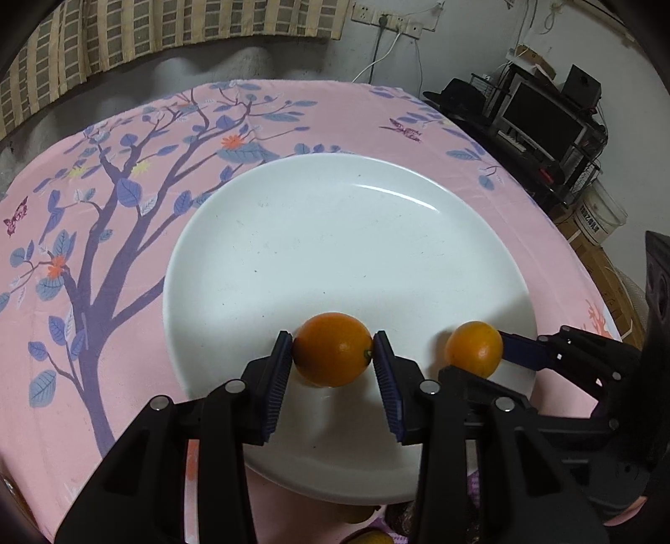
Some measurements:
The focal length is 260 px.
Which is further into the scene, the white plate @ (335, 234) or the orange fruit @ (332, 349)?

the white plate

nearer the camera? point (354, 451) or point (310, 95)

point (354, 451)

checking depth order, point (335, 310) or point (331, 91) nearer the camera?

point (335, 310)

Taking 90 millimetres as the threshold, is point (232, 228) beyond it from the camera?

yes

